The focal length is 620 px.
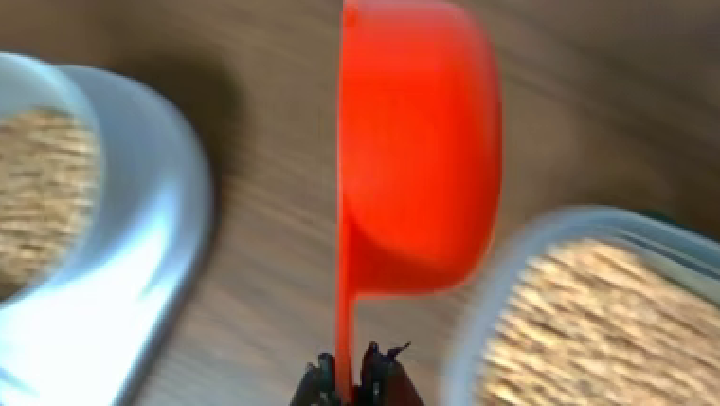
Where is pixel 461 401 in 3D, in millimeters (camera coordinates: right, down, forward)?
(37, 73, 228)

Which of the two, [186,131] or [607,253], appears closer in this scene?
[607,253]

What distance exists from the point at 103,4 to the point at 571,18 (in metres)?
0.269

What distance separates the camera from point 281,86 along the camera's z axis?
0.338m

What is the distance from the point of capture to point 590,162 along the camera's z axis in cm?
31.0

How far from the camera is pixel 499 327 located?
0.779ft

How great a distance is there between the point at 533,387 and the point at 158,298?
0.583 feet

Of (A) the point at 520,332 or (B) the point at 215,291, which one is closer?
(A) the point at 520,332

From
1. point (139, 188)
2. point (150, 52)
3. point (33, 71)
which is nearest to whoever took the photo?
point (33, 71)

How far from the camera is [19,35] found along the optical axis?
0.366m

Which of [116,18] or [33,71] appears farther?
[116,18]

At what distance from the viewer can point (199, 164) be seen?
12.42 inches

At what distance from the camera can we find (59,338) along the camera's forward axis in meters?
0.298

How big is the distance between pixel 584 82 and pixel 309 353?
0.196 metres

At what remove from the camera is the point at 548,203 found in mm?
309

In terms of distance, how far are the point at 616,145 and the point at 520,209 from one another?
58 millimetres

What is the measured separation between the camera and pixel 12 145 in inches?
11.58

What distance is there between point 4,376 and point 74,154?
0.119 metres

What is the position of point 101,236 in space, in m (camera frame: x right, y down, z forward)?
(-0.116, 0.015, 0.270)

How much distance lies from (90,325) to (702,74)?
32.7cm

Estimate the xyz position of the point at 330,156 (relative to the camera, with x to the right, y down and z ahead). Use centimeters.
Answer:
(-1.6, -2.5, 32.7)

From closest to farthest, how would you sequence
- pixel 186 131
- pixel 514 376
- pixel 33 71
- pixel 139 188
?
pixel 514 376 → pixel 33 71 → pixel 139 188 → pixel 186 131

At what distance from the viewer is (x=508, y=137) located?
31.8cm
